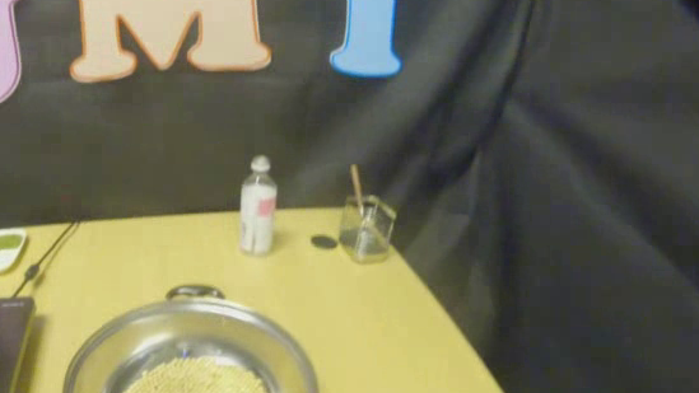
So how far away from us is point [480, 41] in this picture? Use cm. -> 89.0 cm
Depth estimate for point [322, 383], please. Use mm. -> 456 mm
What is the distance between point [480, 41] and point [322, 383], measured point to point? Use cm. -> 88.7 cm
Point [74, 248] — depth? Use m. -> 0.641 m
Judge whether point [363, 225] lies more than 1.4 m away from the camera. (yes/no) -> No
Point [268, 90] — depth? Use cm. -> 77.5 cm
